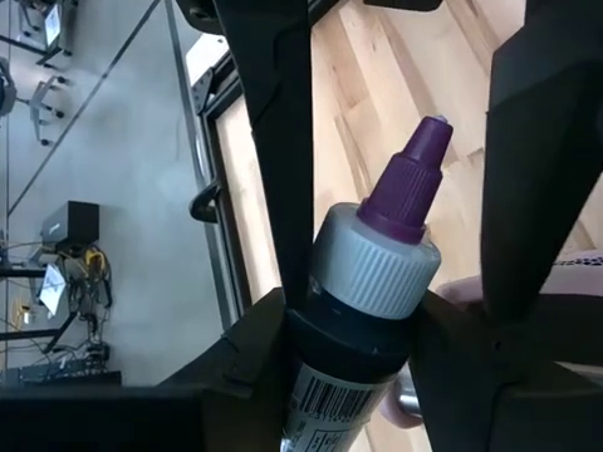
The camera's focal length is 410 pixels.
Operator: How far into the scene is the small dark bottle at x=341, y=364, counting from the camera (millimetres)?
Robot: That's 79 mm.
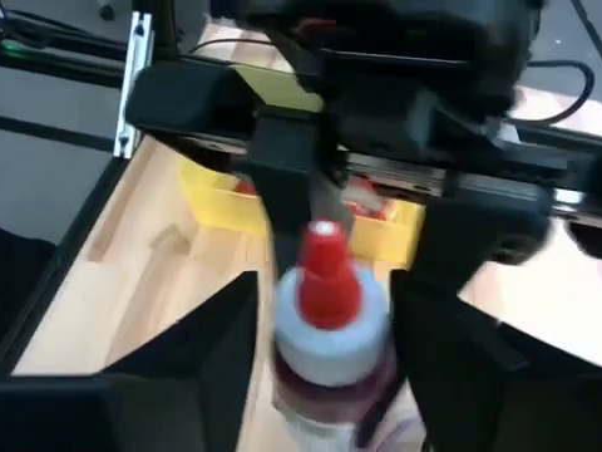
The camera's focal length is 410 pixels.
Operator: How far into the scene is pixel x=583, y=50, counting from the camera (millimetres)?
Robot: That's 2559 mm.
